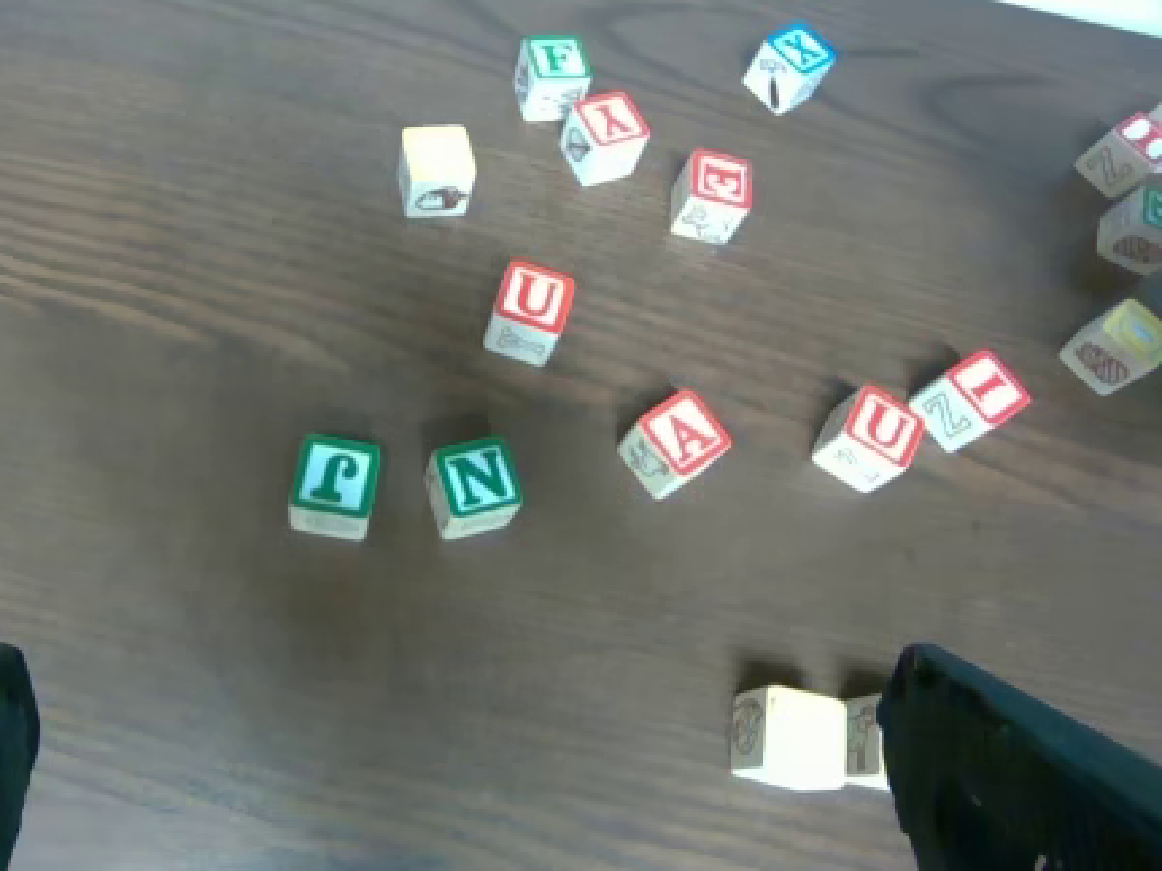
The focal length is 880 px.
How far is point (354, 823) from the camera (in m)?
0.306
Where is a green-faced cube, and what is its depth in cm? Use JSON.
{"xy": [332, 492], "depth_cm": 32.6}
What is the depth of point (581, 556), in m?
0.359
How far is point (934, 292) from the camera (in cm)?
44.5
